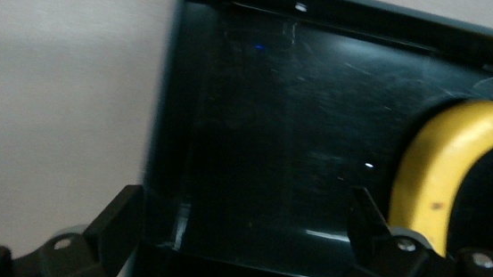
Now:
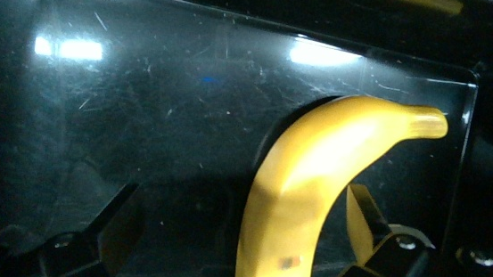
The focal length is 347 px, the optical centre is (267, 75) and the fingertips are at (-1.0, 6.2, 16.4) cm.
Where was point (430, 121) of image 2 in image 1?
out of view
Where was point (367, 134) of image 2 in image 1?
[492, 128]
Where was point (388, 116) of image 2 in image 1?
out of view
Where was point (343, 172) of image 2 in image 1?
[475, 152]
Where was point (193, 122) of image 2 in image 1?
[363, 114]
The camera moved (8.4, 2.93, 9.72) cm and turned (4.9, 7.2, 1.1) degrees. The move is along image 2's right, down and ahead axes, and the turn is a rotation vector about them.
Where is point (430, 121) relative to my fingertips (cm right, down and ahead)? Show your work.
Same point in image 1: out of view, so can't triangulate
Depth ~ 18.2 cm
Right of the camera = (x - centre x) * depth / focal length = (430 - 267) * 18.2 / 347 = 8.5 cm
Down from the camera = (y - centre y) * depth / focal length = (121 - 75) * 18.2 / 347 = 2.4 cm
Offset = (right, down, depth) - fingertips = (8.5, 2.4, 18.2) - (-1.0, 6.2, 16.4) = (9.5, -3.8, 1.8) cm
Would the fingertips close on that exact spot? no
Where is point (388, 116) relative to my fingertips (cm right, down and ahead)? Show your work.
Same point in image 1: out of view, so can't triangulate
Depth ~ 17.1 cm
Right of the camera = (x - centre x) * depth / focal length = (388 - 267) * 17.1 / 347 = 6.0 cm
Down from the camera = (y - centre y) * depth / focal length = (116 - 75) * 17.1 / 347 = 2.0 cm
Offset = (right, down, depth) - fingertips = (6.0, 2.0, 17.1) - (-1.0, 6.2, 16.4) = (7.0, -4.2, 0.7) cm
Would the fingertips close on that exact spot? no
